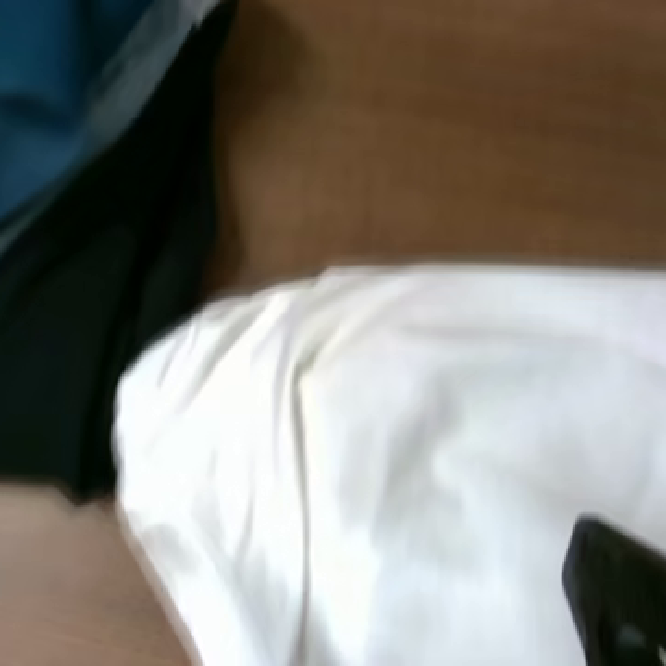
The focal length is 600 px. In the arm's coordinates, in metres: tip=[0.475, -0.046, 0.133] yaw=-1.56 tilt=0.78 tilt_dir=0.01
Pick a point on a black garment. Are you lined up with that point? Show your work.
Black garment: pixel (91, 285)
Going straight down, the gripper lands at: (273, 539)
Error right in the picture ≈ -0.067 m
Error up in the picture ≈ 0.087 m
Picture right, in the arm's axes = (cos(yaw), sin(yaw)) = (cos(-1.56), sin(-1.56)) = (0.011, -1.000)
Picture up, in the arm's axes = (-sin(yaw), cos(yaw)) = (1.000, 0.011)
Move = error right · picture right + error up · picture up = -0.067 · (0.011, -1.000) + 0.087 · (1.000, 0.011) = (0.086, 0.068) m
New position = tip + move = (0.475, -0.046) + (0.086, 0.068) = (0.561, 0.022) m
Distance to move = √(0.086² + 0.068²) = 0.110 m
Lined up (within 0.02 m)? 0.110 ≥ 0.02, so no
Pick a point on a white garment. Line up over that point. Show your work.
White garment: pixel (383, 419)
Going straight down, the gripper lands at: (273, 539)
Error right in the picture ≈ 0.041 m
Error up in the picture ≈ 0.045 m
Picture right, in the arm's axes = (cos(yaw), sin(yaw)) = (cos(-1.56), sin(-1.56)) = (0.011, -1.000)
Picture up, in the arm's axes = (-sin(yaw), cos(yaw)) = (1.000, 0.011)
Move = error right · picture right + error up · picture up = 0.041 · (0.011, -1.000) + 0.045 · (1.000, 0.011) = (0.045, -0.041) m
New position = tip + move = (0.475, -0.046) + (0.045, -0.041) = (0.520, -0.087) m
Distance to move = √(0.045² + (-0.041)²) = 0.061 m
Lined up before moving (within 0.02 m)? 0.061 ≥ 0.02, so no
